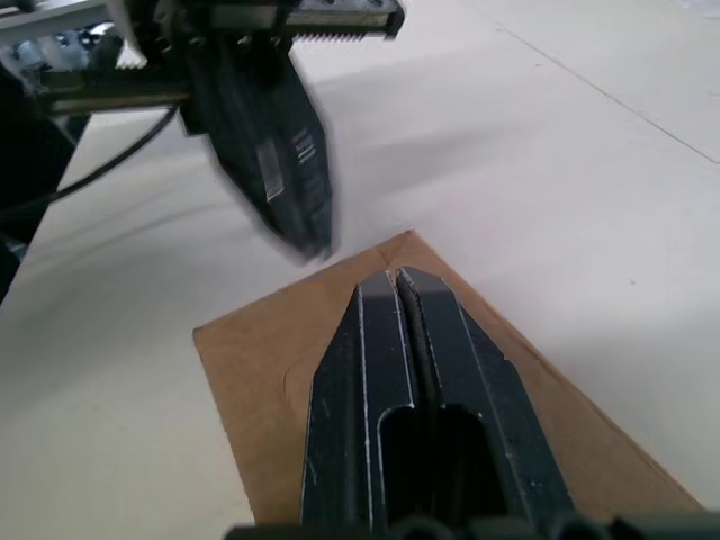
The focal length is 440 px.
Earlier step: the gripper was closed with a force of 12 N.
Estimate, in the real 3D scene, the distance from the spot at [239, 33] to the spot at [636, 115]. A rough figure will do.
Approximately 24 centimetres
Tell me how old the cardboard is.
I can't tell the age of the cardboard from the photo.
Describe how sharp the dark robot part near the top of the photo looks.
It looks blurry, especially towards its lower tip.
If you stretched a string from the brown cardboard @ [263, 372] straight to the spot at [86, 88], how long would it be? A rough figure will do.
Approximately 10 centimetres
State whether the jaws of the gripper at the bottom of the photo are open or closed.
closed or nearly closed
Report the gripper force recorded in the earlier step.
The recorded gripper force was 12 N.
